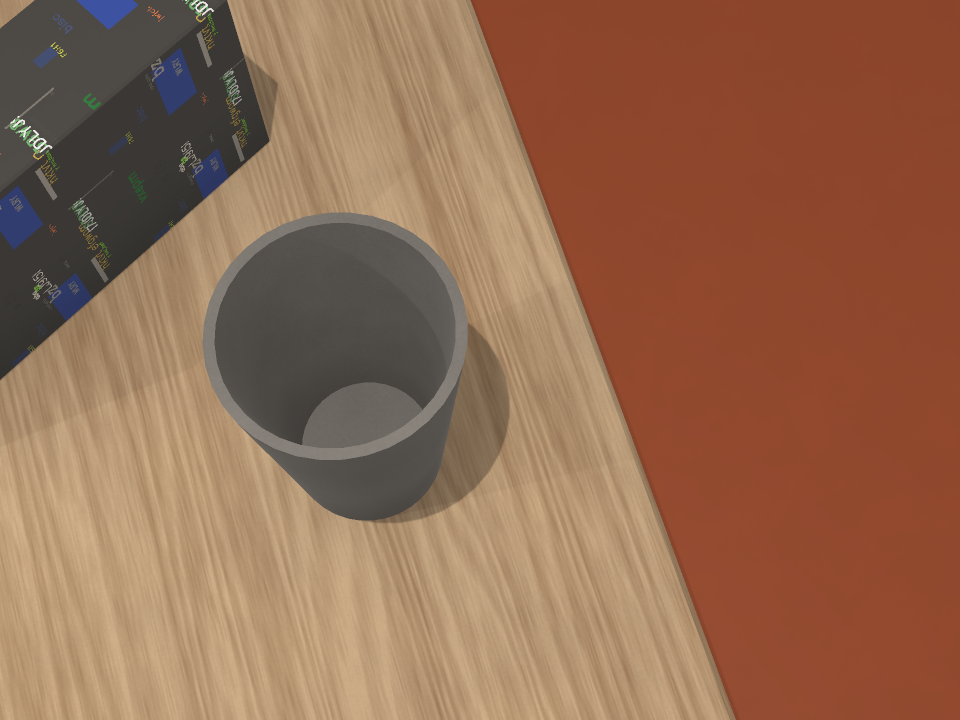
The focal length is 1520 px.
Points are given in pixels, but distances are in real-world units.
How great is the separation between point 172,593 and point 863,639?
1026mm

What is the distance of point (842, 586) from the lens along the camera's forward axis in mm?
1387

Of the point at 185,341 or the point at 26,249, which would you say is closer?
the point at 26,249

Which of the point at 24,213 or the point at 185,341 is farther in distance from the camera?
the point at 185,341

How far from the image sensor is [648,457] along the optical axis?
1.432m

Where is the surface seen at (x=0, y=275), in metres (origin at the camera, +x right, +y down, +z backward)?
(-0.139, -0.025, -0.442)

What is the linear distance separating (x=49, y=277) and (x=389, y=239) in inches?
5.07

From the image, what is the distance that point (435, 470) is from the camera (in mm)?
456

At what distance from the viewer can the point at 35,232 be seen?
0.441 metres

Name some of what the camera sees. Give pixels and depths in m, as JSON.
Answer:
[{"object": "cup", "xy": [341, 357], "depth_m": 0.460}]

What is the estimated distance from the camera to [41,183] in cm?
42.6

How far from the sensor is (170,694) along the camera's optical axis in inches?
17.73

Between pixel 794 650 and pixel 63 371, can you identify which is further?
pixel 794 650

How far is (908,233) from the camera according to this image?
1.507 meters

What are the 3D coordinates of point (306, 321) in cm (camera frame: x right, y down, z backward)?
(-4.9, -1.1, -43.3)

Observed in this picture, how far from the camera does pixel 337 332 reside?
446 mm

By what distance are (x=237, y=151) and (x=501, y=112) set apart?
0.294 ft

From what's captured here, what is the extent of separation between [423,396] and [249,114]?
0.358 feet
